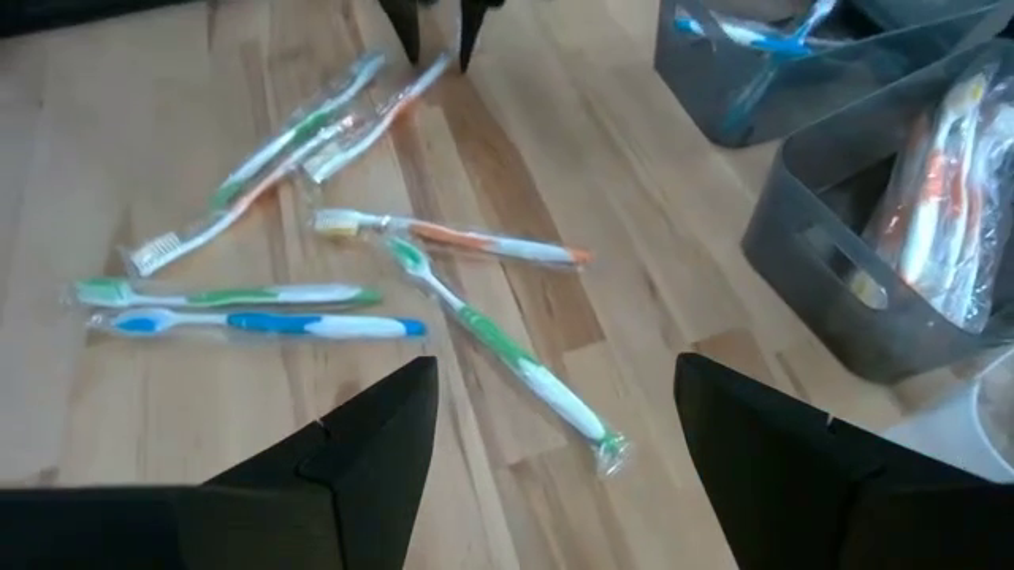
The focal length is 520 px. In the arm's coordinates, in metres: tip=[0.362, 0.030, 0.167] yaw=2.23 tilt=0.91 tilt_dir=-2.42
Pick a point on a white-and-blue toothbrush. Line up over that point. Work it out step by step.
White-and-blue toothbrush: at (135, 322)
Going straight down, the gripper lands at: (566, 506)
Gap right in the image ≈ -0.260 m
Gap up in the image ≈ 0.104 m
Image right, in the arm's axes = (cos(yaw), sin(yaw)) = (cos(2.23), sin(2.23)) = (-0.612, 0.790)
Image up, in the arm's axes = (-sin(yaw), cos(yaw)) = (-0.790, -0.612)
Move = gap right × image right + gap up × image up = -0.260 × (-0.612, 0.790) + 0.104 × (-0.790, -0.612) = (0.077, -0.269) m
Goal = tip + move = (0.362, 0.030) + (0.077, -0.269) = (0.439, -0.239) m
Distance to move = √(0.077² + (-0.269)²) = 0.280 m
Lined up to begin with (within 0.02 m)? 0.280 ≥ 0.02, so no
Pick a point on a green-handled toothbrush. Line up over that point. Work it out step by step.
Green-handled toothbrush: at (103, 292)
Going straight down, the gripper lands at: (566, 506)
Gap right in the image ≈ -0.289 m
Gap up in the image ≈ 0.125 m
Image right, in the arm's axes = (cos(yaw), sin(yaw)) = (cos(2.23), sin(2.23)) = (-0.612, 0.790)
Image up, in the arm's axes = (-sin(yaw), cos(yaw)) = (-0.790, -0.612)
Move = gap right × image right + gap up × image up = -0.289 × (-0.612, 0.790) + 0.125 × (-0.790, -0.612) = (0.078, -0.305) m
Goal = tip + move = (0.362, 0.030) + (0.078, -0.305) = (0.440, -0.275) m
Distance to move = √(0.078² + (-0.305)²) = 0.315 m
Lined up to begin with (within 0.02 m)? 0.315 ≥ 0.02, so no
